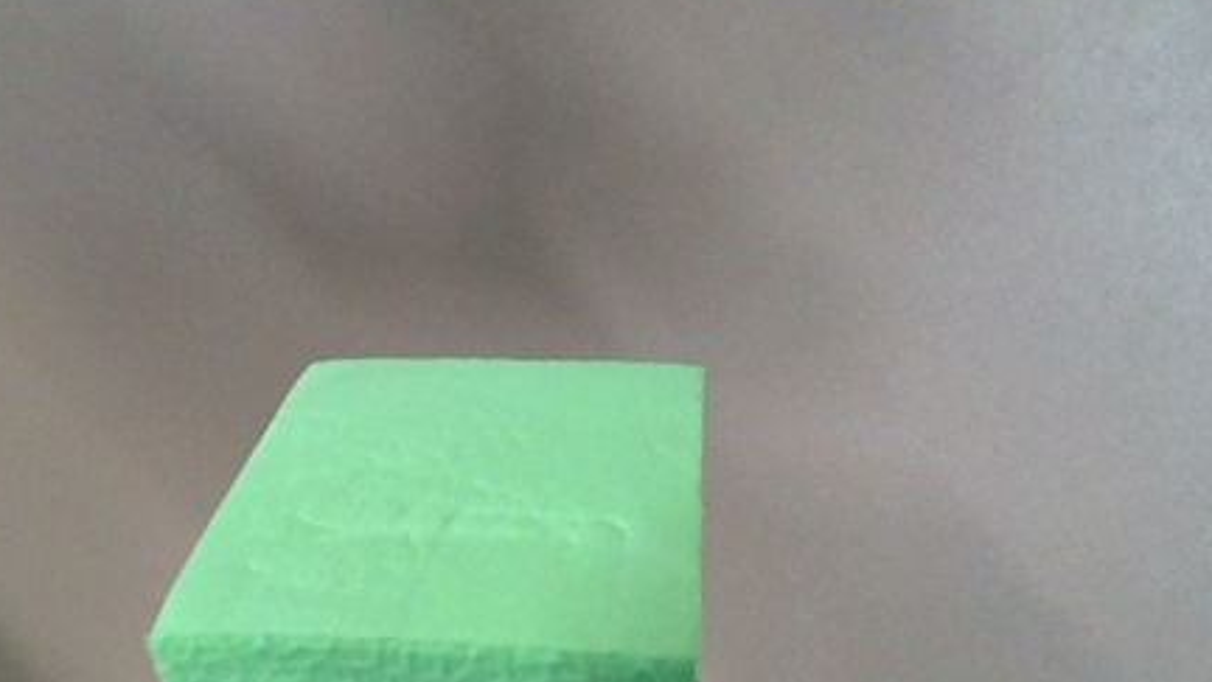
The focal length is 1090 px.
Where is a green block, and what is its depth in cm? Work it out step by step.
Position in the image: (427, 618)
Endpoints: (155, 658), (693, 671)
Apparent size = √((693 - 155)² + (671 - 658)²) = 538 px
True size ≈ 5.6 cm
Distance from the camera = focal length × true size / apparent size = 1090 × 5.6 / 538 = 11.3 cm
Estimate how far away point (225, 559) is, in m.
0.12
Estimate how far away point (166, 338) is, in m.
0.34
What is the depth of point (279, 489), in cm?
13.0
